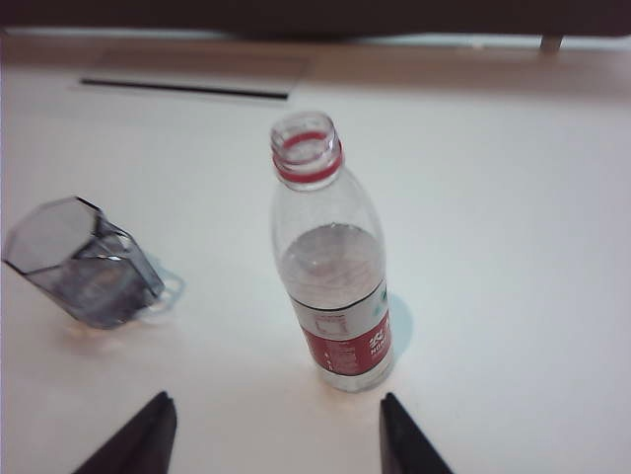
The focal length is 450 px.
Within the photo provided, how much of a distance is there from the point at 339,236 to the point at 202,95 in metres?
0.504

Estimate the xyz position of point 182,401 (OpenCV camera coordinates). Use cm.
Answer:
(-11.3, 13.5, 36.8)

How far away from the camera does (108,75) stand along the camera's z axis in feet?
2.390

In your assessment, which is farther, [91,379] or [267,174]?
[267,174]

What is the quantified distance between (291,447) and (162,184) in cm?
34.6

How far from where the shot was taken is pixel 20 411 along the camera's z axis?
1.268 feet

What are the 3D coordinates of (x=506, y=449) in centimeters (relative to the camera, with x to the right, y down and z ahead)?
(12.7, 14.7, 31.0)

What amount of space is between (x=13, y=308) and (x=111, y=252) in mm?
192

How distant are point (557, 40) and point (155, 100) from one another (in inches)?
21.69

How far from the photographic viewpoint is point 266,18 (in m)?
0.668

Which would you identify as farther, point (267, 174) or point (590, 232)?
point (267, 174)

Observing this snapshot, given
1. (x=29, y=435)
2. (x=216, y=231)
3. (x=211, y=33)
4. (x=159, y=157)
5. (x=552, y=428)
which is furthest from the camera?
(x=211, y=33)

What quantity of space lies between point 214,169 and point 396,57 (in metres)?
0.299

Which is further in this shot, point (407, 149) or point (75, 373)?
point (407, 149)

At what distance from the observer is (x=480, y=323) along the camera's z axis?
0.368m

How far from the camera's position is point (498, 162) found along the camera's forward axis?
0.474 metres

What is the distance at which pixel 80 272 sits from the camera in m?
0.355

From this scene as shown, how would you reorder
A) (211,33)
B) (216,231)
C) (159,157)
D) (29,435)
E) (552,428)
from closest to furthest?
(552,428)
(29,435)
(216,231)
(159,157)
(211,33)

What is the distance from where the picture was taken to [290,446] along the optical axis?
33.4cm

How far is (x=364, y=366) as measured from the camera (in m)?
0.314

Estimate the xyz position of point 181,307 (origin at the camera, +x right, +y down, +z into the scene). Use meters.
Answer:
(-0.132, 0.068, 0.426)

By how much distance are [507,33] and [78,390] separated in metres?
0.620

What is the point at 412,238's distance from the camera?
1.417ft
